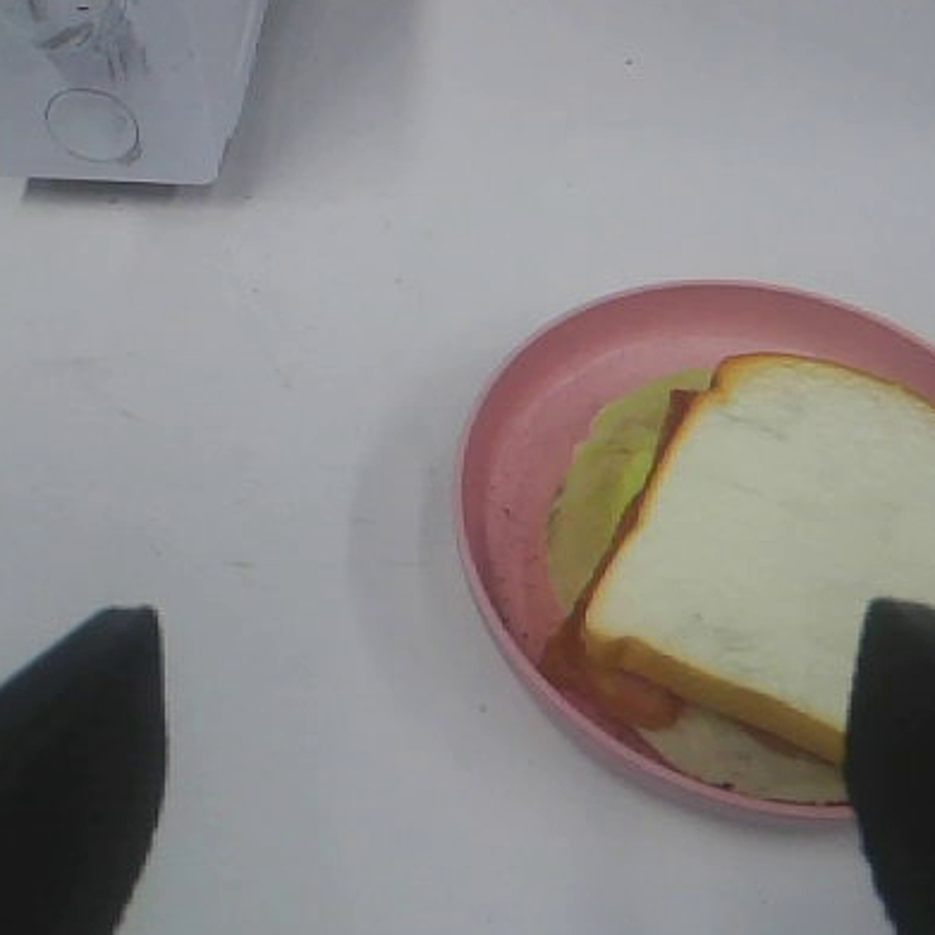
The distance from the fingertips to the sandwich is 0.264 meters.
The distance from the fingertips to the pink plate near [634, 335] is 0.347 meters.
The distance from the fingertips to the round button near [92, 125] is 0.424 meters.
